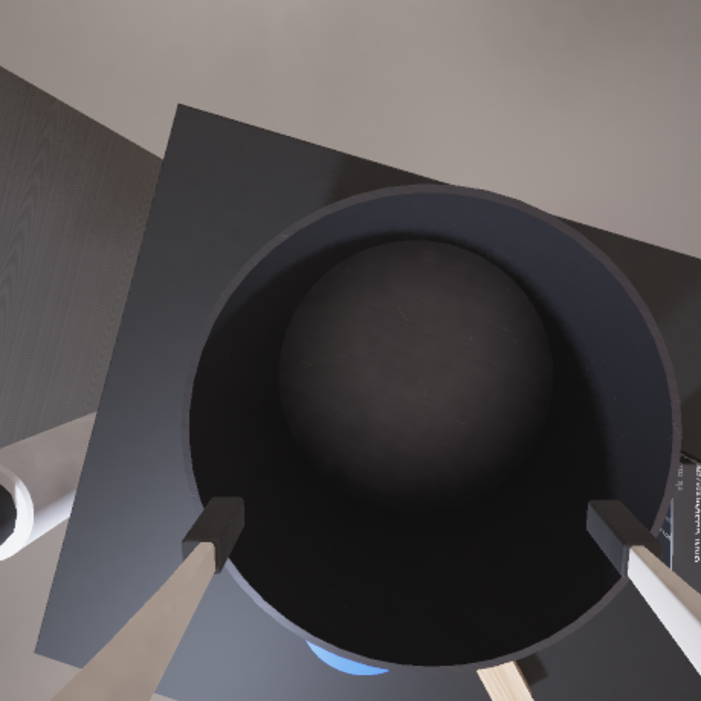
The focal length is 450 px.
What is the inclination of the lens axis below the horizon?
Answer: 81°.
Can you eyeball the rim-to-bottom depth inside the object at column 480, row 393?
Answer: 15 centimeters.
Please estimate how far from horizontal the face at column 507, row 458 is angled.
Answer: 0°.
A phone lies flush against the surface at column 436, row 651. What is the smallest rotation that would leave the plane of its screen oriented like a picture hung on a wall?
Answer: 0°.
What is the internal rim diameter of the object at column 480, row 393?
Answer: 23 centimeters.
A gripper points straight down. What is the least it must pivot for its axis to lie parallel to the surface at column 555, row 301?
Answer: 2°.
